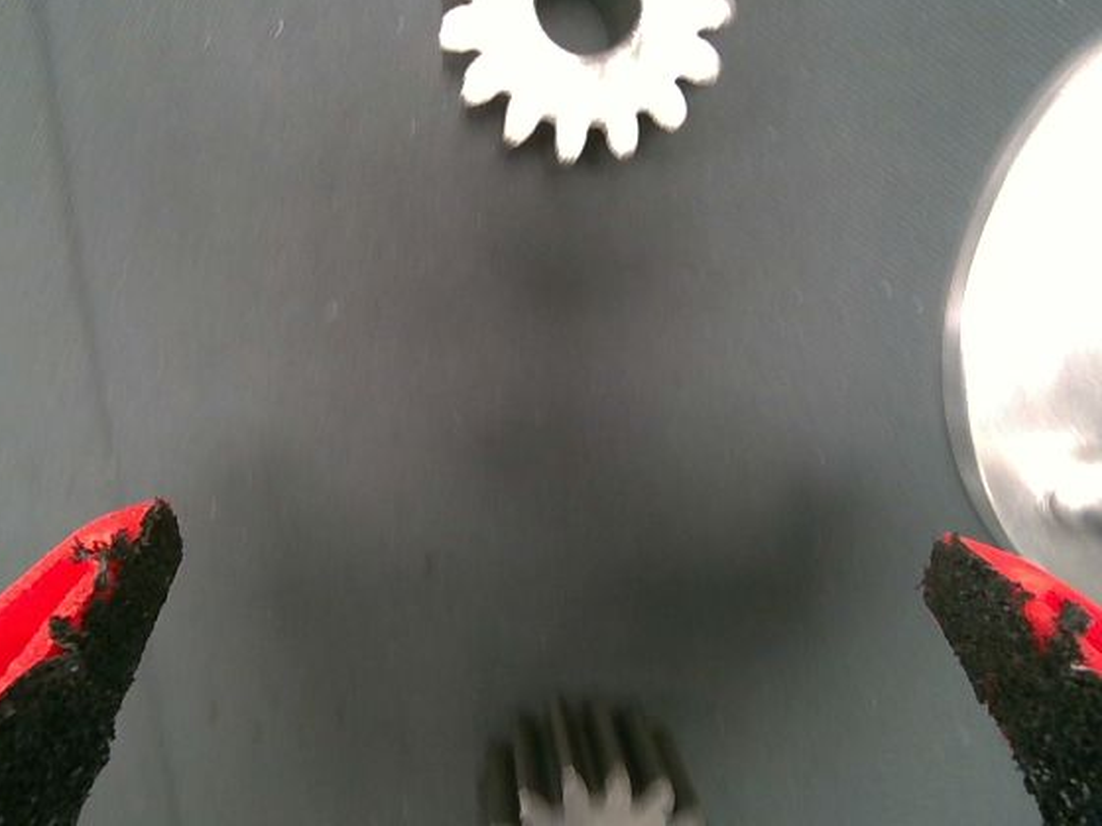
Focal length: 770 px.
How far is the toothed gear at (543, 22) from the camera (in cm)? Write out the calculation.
Actual size ≈ 4.6 cm
Opposite edges: (443, 22), (727, 22)
Apparent size = 727 - 443 = 284 px
Depth = focal length * actual size / apparent size = 770 * 4.6 / 284 = 12.5 cm
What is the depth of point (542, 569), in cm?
15.0
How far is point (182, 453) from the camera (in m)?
0.143
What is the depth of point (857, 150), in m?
0.138
